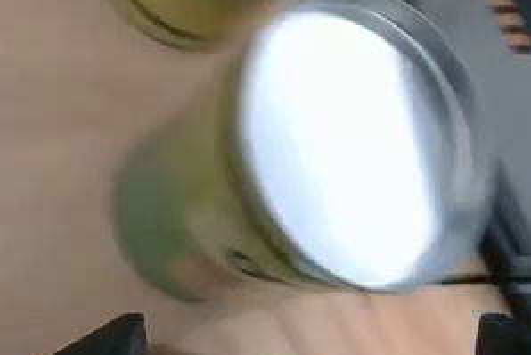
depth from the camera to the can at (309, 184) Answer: Roughly 122 mm from the viewpoint.
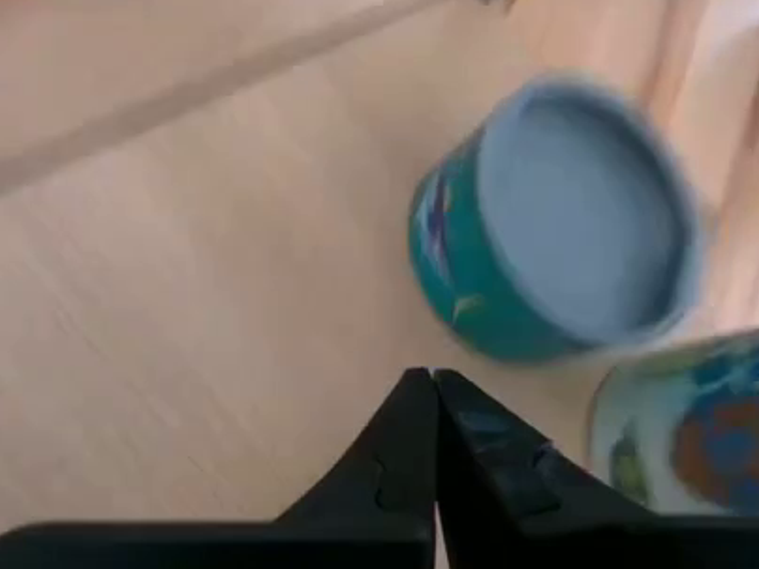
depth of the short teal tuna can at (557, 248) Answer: Roughly 139 mm from the viewpoint.
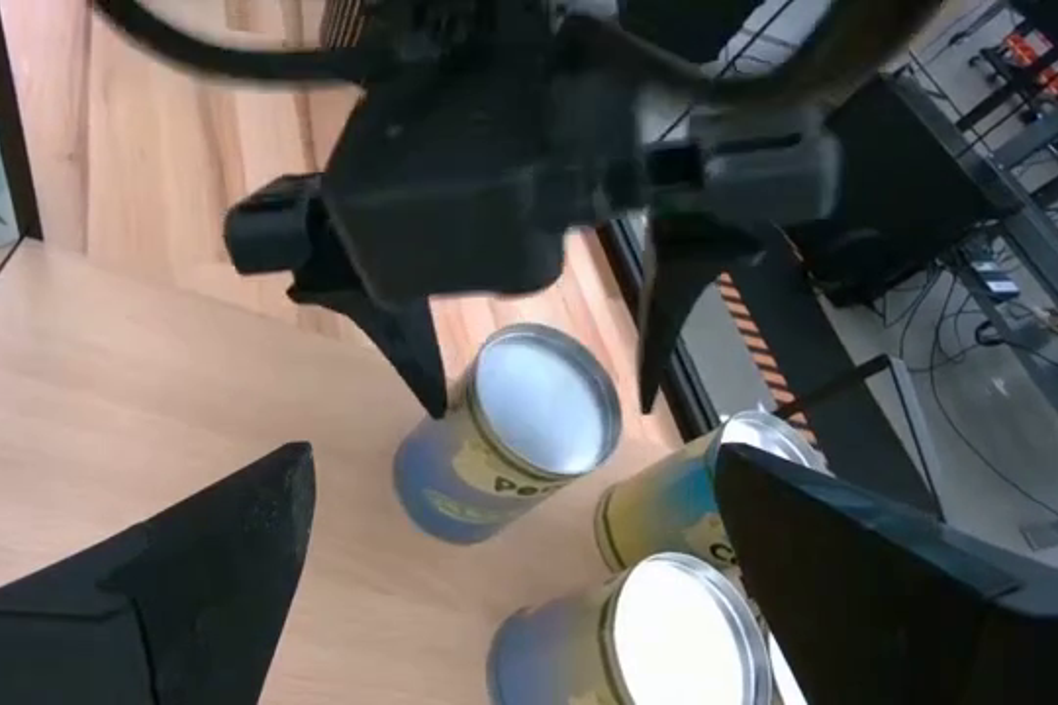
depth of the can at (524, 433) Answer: Roughly 239 mm from the viewpoint.
